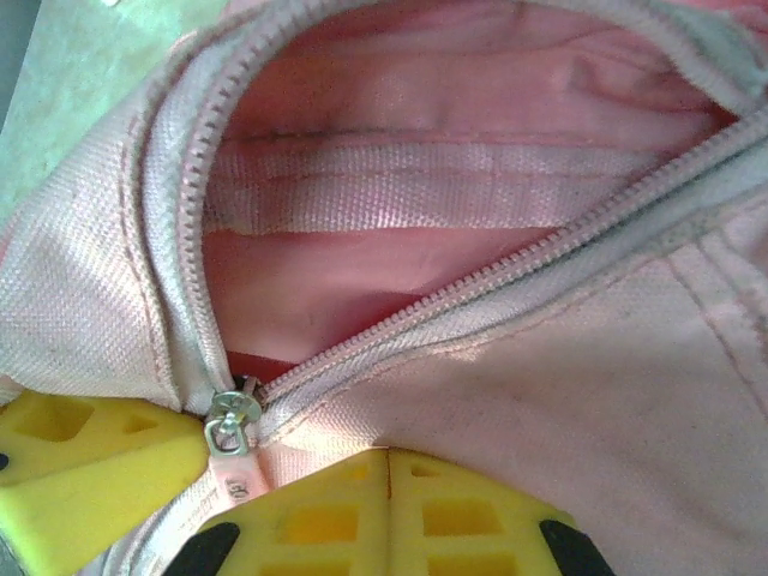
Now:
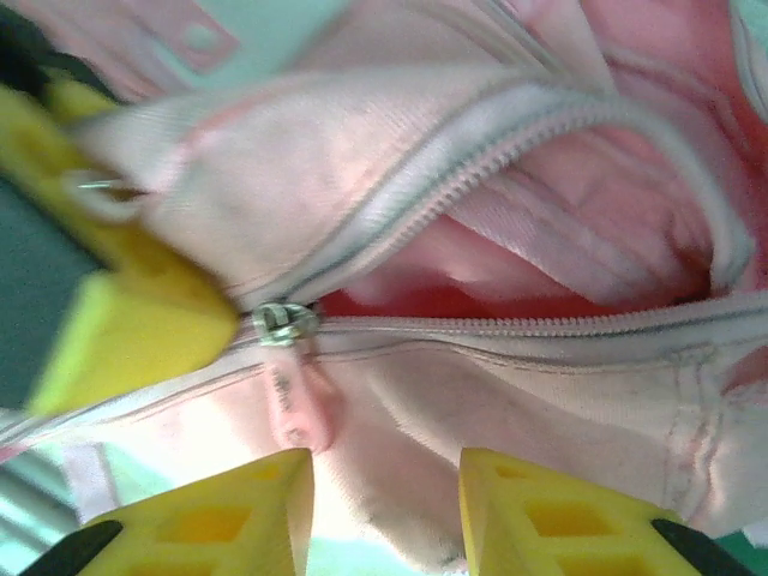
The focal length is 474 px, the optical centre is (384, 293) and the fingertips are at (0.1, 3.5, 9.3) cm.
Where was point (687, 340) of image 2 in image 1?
[668, 217]
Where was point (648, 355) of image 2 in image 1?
[615, 259]
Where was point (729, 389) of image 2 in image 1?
[760, 254]
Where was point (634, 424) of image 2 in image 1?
[668, 358]
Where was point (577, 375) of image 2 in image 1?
[544, 321]
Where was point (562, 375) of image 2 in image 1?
[528, 330]
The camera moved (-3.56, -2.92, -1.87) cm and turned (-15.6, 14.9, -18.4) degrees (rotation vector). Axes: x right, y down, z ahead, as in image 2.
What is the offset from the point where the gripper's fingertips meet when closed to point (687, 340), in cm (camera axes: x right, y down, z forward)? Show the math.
In image 1: (668, 217)
Lens distortion: small
With the camera's turn undone = (668, 217) rotated by (15.6, -14.9, 18.4) degrees = (560, 167)
Shift in y = 167 - 340 = -173 px
Pixels from centre = 167 - 293 = -126 px
Depth = (focal length * move down - pixels from centre * move ahead) / shift = (474 * (-2.92) - (-126) * (-1.87)) / (-173) = (-1384.08 - 235.62) / (-173) = -1619.7 / (-173) = 9.4 cm
Right of the camera = (x - centre x) * depth / focal length = (687 - 384) * 9.4 / 474 = 6.0 cm
Down from the camera = (y - centre y) * depth / focal length = (340 - 293) * 9.4 / 474 = 0.9 cm
Offset = (right, down, depth) - fingertips = (6.0, 0.9, 9.4) - (0.1, 3.5, 9.3) = (5.9, -2.6, 0.1) cm
Between the fingers? no
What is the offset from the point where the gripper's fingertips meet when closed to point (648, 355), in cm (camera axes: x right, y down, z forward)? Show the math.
In image 1: (615, 259)
Lens distortion: small
With the camera's turn undone = (615, 259) rotated by (15.6, -14.9, 18.4) degrees = (503, 188)
Shift in y = 188 - 355 = -167 px
Pixels from centre = 188 - 293 = -105 px
Depth = (focal length * move down - pixels from centre * move ahead) / shift = (474 * (-2.92) - (-105) * (-1.87)) / (-167) = (-1384.08 - 196.35) / (-167) = -1580.43 / (-167) = 9.5 cm
Right of the camera = (x - centre x) * depth / focal length = (648 - 384) * 9.5 / 474 = 5.3 cm
Down from the camera = (y - centre y) * depth / focal length = (355 - 293) * 9.5 / 474 = 1.2 cm
Offset = (right, down, depth) - fingertips = (5.3, 1.2, 9.5) - (0.1, 3.5, 9.3) = (5.2, -2.3, 0.2) cm
Between the fingers? no
